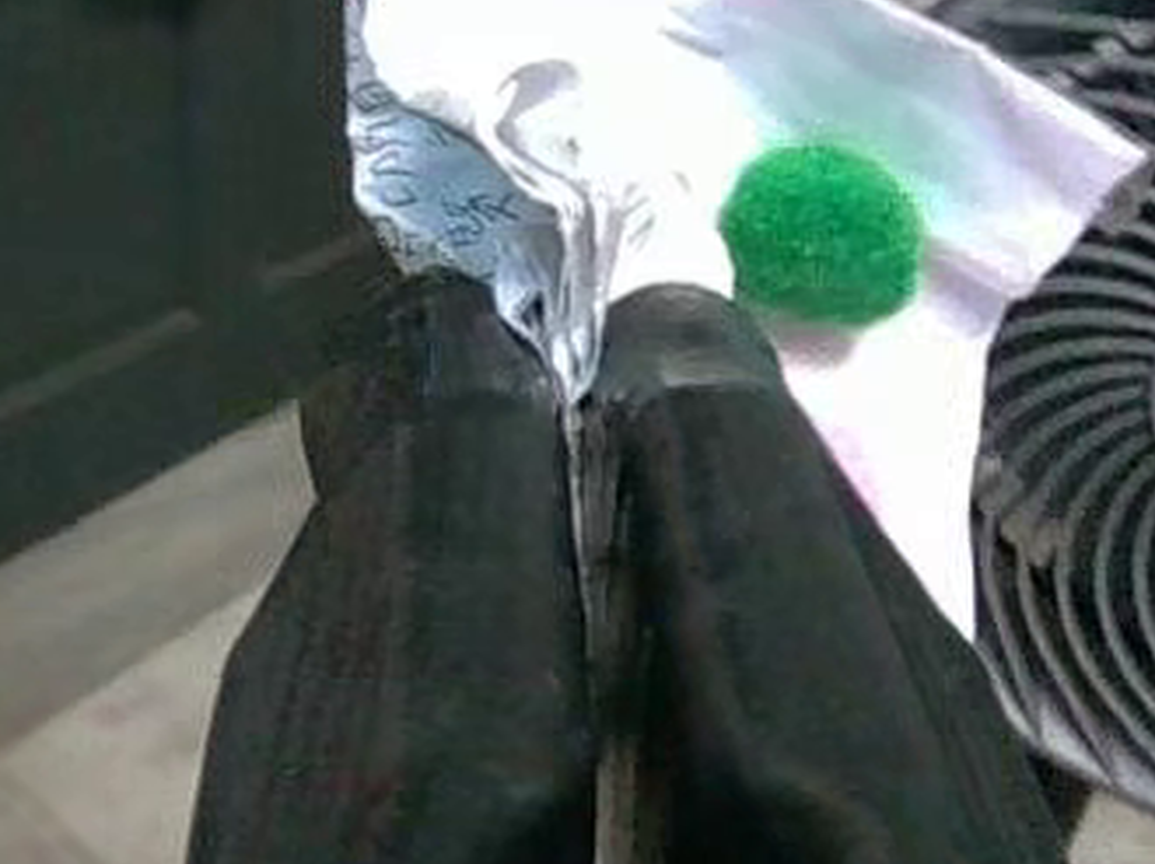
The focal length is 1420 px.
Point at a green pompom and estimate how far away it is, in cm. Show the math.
Pixel: (817, 225)
Edge pixels: (722, 212), (921, 252)
Apparent span = sqrt((921 - 722)^2 + (252 - 212)^2) = 203 px
Physical span ≈ 2.0 cm
Depth = focal length * physical span / apparent span = 1420 * 2.0 / 203 = 14.0 cm
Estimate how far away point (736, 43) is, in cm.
13.4
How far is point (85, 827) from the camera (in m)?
0.96
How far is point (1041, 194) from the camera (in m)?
0.14
